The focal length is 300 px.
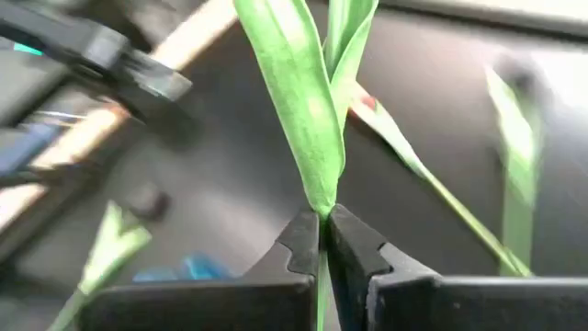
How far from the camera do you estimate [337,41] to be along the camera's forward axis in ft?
0.366

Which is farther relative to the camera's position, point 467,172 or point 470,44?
point 470,44

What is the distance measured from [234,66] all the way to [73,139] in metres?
0.356

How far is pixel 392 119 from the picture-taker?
0.368m

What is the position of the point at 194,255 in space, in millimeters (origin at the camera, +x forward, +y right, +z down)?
(363, -129, 108)

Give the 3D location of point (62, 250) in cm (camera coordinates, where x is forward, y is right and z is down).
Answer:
(45.0, -36.1, 12.8)

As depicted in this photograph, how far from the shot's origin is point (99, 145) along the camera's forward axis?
0.545 meters

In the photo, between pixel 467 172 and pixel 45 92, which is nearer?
pixel 467 172

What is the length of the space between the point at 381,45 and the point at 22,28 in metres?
0.501

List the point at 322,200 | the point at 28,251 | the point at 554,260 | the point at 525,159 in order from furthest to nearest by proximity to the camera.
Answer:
the point at 28,251 > the point at 525,159 > the point at 554,260 > the point at 322,200

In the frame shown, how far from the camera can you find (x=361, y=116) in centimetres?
37.1

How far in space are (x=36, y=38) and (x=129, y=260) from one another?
33.1cm

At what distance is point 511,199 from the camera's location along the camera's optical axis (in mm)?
275

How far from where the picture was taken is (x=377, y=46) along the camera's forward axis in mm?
451

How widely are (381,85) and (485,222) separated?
0.712ft

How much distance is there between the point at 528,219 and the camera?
261mm

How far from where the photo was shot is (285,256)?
0.067m

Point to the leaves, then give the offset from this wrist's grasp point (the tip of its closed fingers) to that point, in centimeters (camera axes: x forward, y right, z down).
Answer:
(303, 102), offset (-1.2, -0.9, -3.9)
